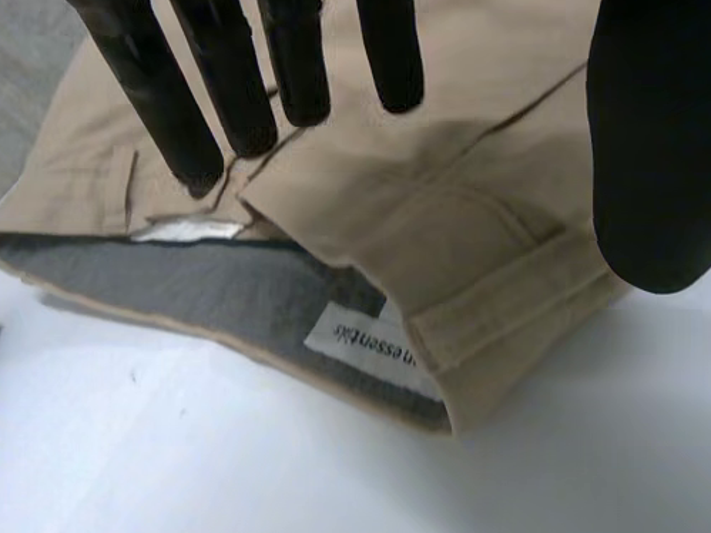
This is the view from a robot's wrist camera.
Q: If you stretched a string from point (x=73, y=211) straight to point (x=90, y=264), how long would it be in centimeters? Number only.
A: 3.3
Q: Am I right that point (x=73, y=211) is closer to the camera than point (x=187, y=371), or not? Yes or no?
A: no
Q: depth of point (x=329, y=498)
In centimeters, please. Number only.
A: 18.0
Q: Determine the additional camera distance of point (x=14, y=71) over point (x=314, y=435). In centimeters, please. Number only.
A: 45.5
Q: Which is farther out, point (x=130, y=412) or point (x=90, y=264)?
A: point (x=90, y=264)
